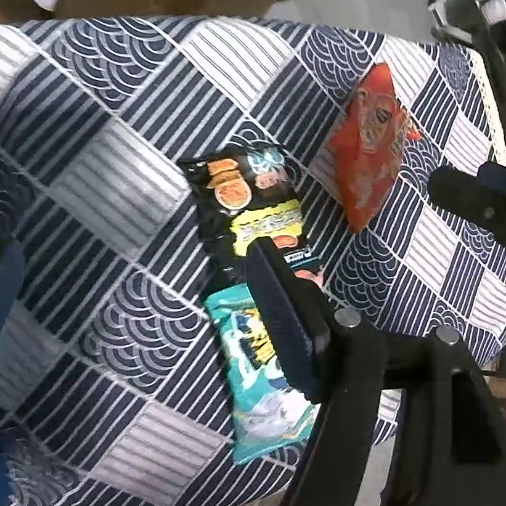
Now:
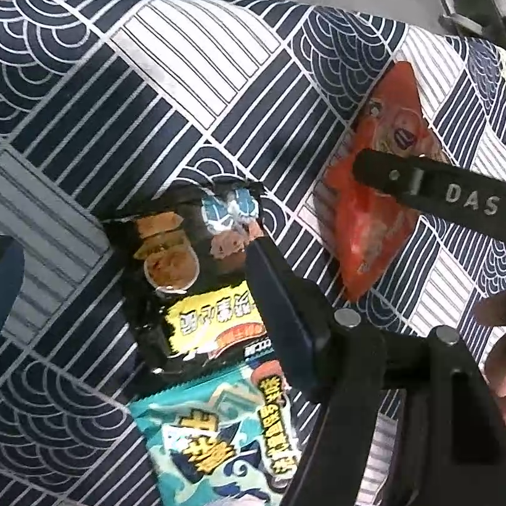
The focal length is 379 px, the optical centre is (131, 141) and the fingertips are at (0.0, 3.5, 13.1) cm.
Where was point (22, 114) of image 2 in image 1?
[126, 97]
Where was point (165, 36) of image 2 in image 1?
[217, 46]
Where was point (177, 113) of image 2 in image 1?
[227, 98]
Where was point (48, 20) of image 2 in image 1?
[141, 34]
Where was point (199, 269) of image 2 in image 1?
[250, 194]
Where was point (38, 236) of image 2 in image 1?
[140, 179]
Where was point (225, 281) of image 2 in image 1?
[268, 203]
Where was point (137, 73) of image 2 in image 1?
[200, 72]
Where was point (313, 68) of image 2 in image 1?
[315, 68]
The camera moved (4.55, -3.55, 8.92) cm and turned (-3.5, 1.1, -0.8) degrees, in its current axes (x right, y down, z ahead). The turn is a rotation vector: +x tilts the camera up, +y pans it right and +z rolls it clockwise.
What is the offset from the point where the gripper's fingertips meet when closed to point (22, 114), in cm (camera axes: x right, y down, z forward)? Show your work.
Match in image 1: (126, 97)
Lens distortion: small
Without the rotation = (126, 97) rotated by (3.5, -1.1, 0.8) degrees = (119, 73)
Parallax in x = 119 - 22 = 97 px
Pixels from centre = 119 - 131 = -12 px
Depth = (focal length * move right - pixels from centre * move ahead) / parallax = (379 * 4.55 - (-12) * 8.92) / 97 = (1724.45 - (-107.04)) / 97 = 1831.49 / 97 = 18.9 cm
Right of the camera ~ -5.6 cm
Down from the camera ~ -1.4 cm
Offset = (right, down, depth) - fingertips = (-5.6, -1.4, 18.9) - (0.0, 3.5, 13.1) = (-5.6, -4.9, 5.8) cm
Would closing now pinch that exact spot? no
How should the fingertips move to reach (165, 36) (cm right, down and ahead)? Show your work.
Match in image 1: (217, 46)
Lens distortion: too large to triangulate
Estimated depth ~ 19.4 cm
Right of the camera ~ 1.8 cm
Down from the camera ~ -5.6 cm
Offset = (right, down, depth) - fingertips = (1.8, -5.6, 19.4) - (0.0, 3.5, 13.1) = (1.8, -9.1, 6.3) cm
Would closing now pinch that exact spot? no
